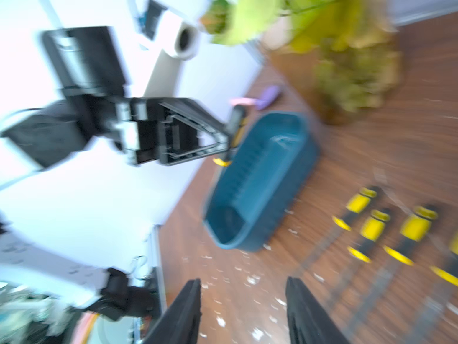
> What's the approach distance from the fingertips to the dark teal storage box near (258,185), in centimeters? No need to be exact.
Around 32 cm
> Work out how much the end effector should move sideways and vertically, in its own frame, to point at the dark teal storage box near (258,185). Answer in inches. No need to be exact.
Right 2 in, down 5 in
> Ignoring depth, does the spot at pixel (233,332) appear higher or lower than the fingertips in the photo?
Lower
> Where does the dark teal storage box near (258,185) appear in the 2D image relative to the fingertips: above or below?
Above
